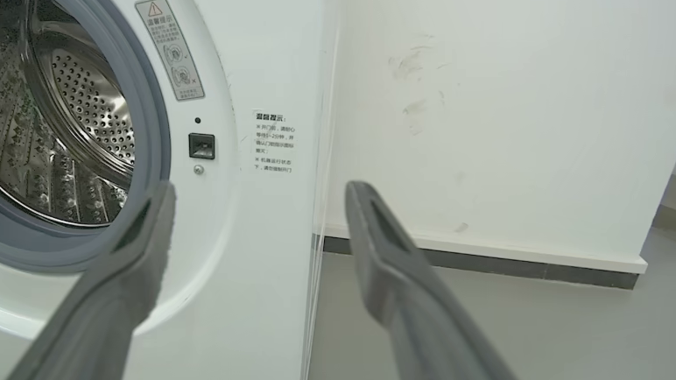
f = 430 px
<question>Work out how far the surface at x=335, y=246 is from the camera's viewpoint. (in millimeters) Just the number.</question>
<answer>1057</answer>
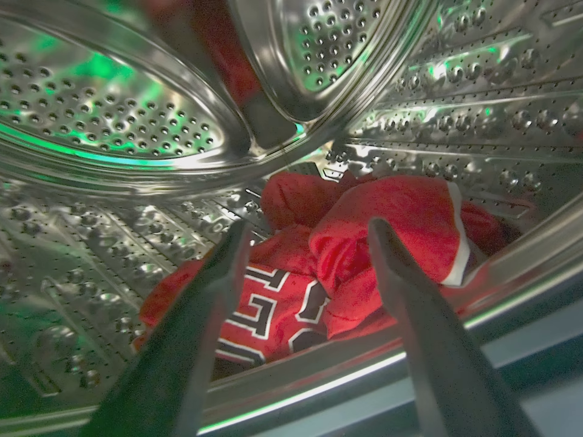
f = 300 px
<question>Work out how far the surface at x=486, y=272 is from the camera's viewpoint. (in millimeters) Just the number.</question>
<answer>148</answer>
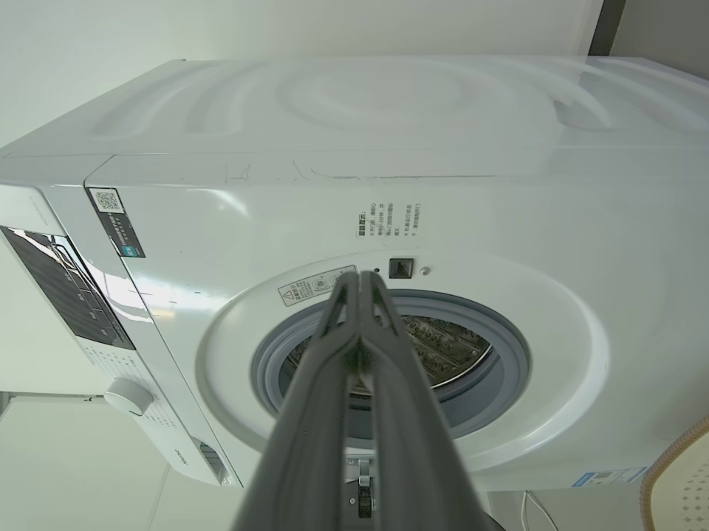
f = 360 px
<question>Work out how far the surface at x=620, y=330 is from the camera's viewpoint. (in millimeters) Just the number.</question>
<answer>361</answer>
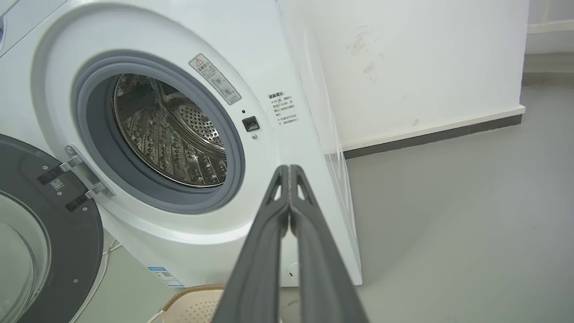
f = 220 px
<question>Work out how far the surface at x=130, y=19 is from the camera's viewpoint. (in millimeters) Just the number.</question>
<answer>289</answer>
